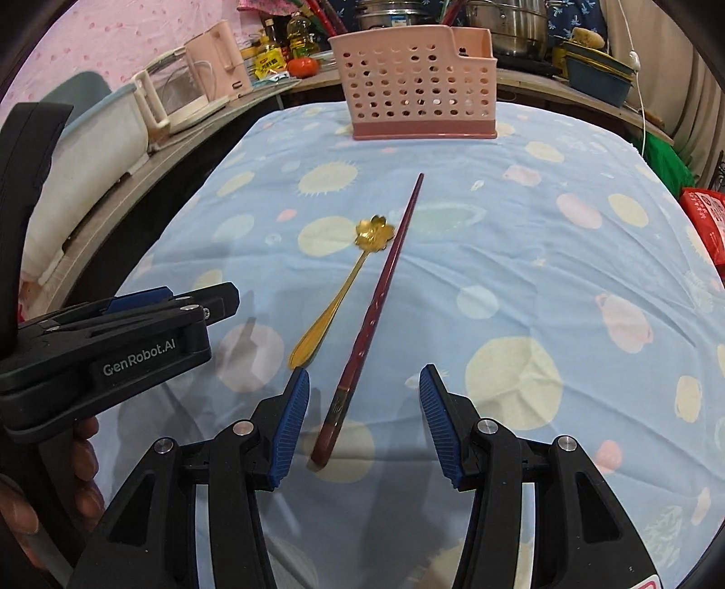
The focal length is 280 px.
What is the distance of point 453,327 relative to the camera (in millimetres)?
147

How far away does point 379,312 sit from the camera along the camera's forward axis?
160mm

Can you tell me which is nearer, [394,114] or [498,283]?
[498,283]

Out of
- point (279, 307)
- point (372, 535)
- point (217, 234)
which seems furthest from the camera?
point (217, 234)

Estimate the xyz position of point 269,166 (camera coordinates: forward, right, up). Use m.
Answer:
(0.320, -0.124, 0.180)

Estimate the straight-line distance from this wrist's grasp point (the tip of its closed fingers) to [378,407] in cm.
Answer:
1.4

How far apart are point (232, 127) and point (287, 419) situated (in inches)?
27.36

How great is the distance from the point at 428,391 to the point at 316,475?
6.7 cm

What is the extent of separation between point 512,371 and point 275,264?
0.567 ft

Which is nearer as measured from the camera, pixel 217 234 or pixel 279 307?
pixel 279 307

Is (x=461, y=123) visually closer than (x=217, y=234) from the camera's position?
No

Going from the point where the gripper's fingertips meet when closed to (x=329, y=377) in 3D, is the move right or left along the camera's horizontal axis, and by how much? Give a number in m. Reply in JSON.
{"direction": "left", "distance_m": 0.019}

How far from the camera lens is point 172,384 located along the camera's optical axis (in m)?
0.157

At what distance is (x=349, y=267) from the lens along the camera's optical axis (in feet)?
0.612

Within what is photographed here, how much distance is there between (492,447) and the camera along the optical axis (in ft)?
0.218

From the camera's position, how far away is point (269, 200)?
0.262 metres

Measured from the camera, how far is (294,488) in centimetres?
11.2

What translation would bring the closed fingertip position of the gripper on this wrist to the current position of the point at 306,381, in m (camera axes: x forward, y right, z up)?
(-0.015, -0.025, 0.004)

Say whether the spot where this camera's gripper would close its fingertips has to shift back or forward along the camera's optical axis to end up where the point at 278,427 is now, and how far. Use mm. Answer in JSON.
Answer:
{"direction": "back", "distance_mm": 50}

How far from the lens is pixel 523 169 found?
0.738 feet

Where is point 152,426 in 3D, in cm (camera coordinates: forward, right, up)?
(14.0, -14.7, -8.4)

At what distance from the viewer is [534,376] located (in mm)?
121

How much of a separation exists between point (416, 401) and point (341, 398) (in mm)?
36

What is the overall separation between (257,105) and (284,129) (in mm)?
241

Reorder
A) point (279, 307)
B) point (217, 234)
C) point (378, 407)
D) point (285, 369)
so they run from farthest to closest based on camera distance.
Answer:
point (217, 234) → point (279, 307) → point (285, 369) → point (378, 407)

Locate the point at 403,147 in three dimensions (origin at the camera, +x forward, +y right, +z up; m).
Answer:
(0.280, 0.044, 0.177)

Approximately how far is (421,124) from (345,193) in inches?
5.86
